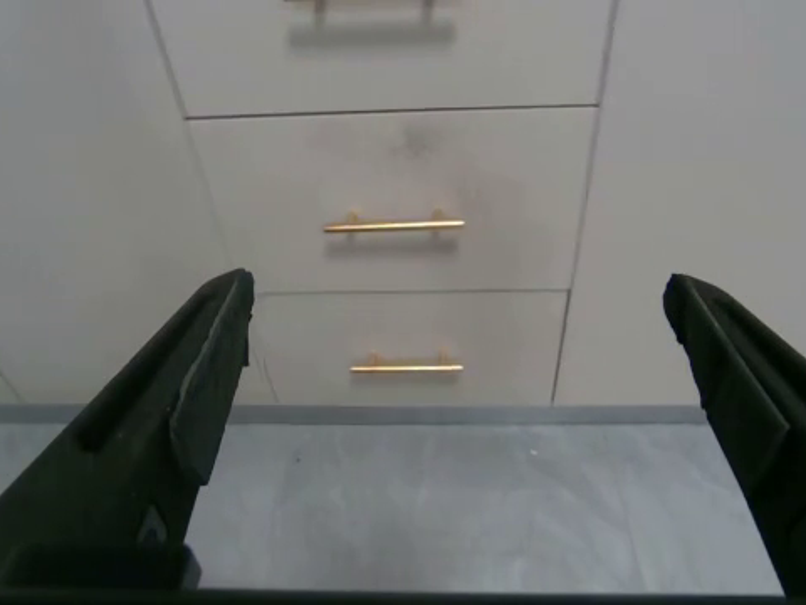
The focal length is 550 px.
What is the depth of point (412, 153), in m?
0.58
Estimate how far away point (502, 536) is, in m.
0.74
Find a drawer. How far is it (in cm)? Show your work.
Location: (269, 56)
Edge pixels: (170, 57), (601, 57)
Span in the image = 601 - 170 = 431 px
True span ≈ 40.7 cm
Distance from the camera = focal length × true span / span in the image = 550 × 40.7 / 431 = 51.9 cm
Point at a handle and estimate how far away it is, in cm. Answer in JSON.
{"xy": [437, 224], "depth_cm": 61.9}
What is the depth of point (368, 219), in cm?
63.5
